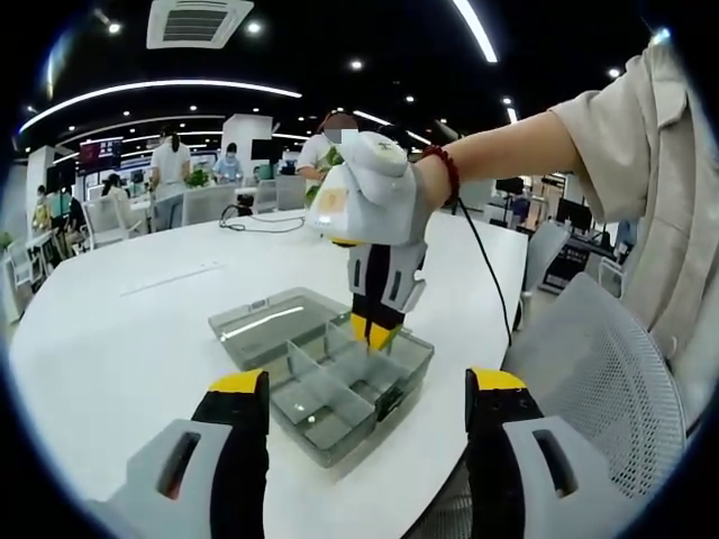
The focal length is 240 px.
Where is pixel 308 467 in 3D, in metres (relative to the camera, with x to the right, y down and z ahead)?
(-0.046, 0.163, 0.139)

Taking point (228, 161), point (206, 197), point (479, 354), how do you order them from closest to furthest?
point (479, 354)
point (206, 197)
point (228, 161)

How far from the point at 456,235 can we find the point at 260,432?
44.66 inches

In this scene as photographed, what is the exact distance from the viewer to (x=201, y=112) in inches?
128.44

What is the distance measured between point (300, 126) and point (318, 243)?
558.3cm

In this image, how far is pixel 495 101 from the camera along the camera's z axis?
301.8 cm

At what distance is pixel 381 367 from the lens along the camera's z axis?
220mm

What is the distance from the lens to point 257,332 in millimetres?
259

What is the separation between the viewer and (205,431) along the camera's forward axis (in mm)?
46

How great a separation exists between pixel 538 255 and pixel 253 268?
4.396ft

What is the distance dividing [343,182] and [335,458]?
0.205 meters

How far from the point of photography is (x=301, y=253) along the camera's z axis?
616 millimetres

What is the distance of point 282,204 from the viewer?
89.28 inches

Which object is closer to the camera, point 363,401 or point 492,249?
point 363,401

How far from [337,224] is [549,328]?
294mm

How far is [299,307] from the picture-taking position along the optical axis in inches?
12.80

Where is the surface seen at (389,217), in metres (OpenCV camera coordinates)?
(0.016, -0.034, 0.152)

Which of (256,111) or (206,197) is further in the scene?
(256,111)

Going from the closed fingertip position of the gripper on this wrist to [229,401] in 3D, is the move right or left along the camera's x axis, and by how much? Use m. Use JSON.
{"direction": "left", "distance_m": 0.054}

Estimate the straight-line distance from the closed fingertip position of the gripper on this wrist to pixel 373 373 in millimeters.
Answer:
136

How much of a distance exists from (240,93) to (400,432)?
549.5 centimetres

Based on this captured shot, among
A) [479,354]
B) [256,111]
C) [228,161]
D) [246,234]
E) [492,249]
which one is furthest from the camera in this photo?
[256,111]

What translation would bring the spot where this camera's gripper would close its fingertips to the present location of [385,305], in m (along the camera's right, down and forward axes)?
(0.015, -0.025, 0.095)

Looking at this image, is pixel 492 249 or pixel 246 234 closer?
pixel 246 234

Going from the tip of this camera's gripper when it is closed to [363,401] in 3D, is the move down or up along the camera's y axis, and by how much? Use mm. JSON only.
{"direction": "down", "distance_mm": 42}

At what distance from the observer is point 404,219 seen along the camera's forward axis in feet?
0.515

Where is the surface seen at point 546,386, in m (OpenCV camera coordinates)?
(0.186, 0.121, 0.167)
